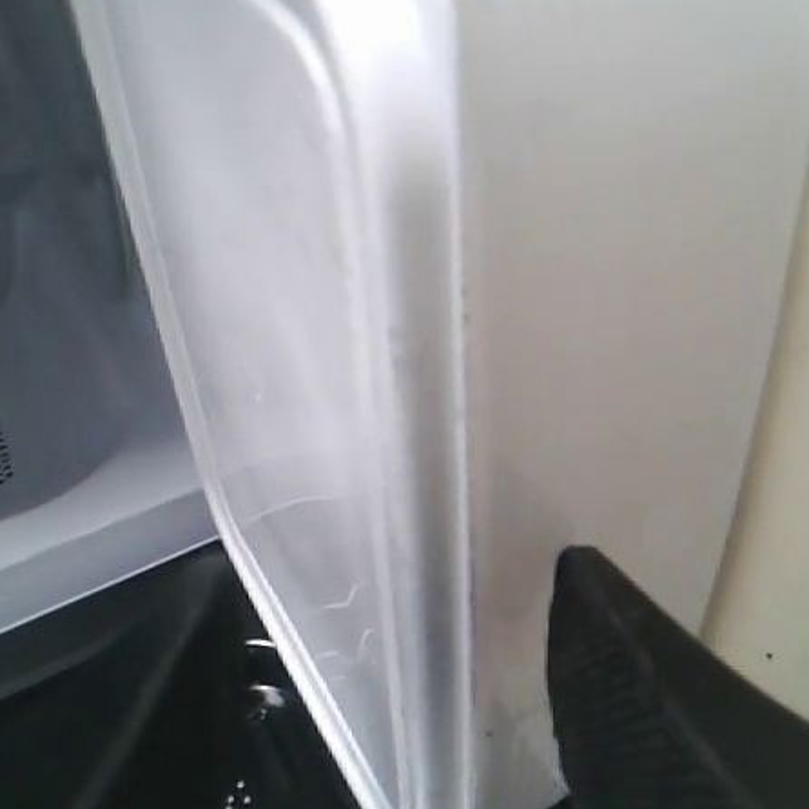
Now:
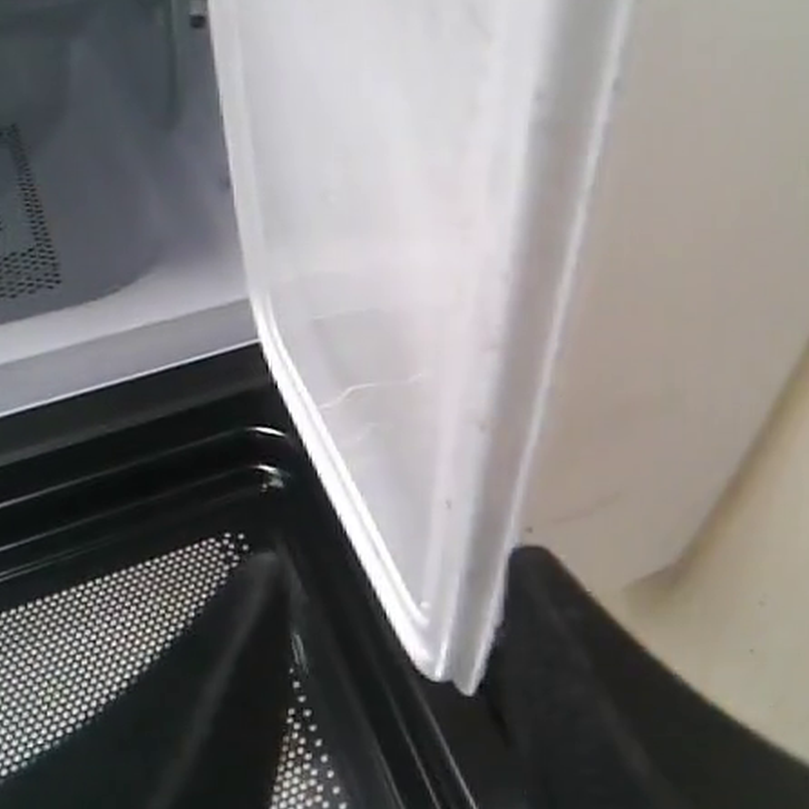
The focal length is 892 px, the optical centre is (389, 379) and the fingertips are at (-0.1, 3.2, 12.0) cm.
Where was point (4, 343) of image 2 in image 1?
out of view
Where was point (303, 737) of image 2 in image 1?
out of view
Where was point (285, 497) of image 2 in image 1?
[288, 723]
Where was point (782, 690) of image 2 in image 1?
out of view
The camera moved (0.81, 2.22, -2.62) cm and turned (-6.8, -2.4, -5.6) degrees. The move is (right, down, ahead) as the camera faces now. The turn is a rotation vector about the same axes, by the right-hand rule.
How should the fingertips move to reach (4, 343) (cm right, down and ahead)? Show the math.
In image 1: out of view, so can't triangulate
Depth ≈ 30.1 cm
Right of the camera = (x − centre x) × depth ÷ focal length = (4 − 389) × 30.1 ÷ 892 = -13.0 cm
Down from the camera = (y − centre y) × depth ÷ focal length = (343 − 379) × 30.1 ÷ 892 = -1.2 cm
Offset = (right, down, depth) − fingertips = (-13.0, -1.2, 30.1) − (-0.1, 3.2, 12.0) = (-12.9, -4.4, 18.1) cm
If I closed now, would that point be between the fingertips? no
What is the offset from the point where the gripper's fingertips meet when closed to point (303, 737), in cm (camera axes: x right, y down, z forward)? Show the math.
In image 1: out of view, so can't triangulate
Depth ≈ 23.6 cm
Right of the camera = (x − centre x) × depth ÷ focal length = (303 − 389) × 23.6 ÷ 892 = -2.3 cm
Down from the camera = (y − centre y) × depth ÷ focal length = (737 − 379) × 23.6 ÷ 892 = 9.5 cm
Offset = (right, down, depth) − fingertips = (-2.3, 9.5, 23.6) − (-0.1, 3.2, 12.0) = (-2.2, 6.3, 11.6) cm
If I closed now, would that point be between the fingertips? no
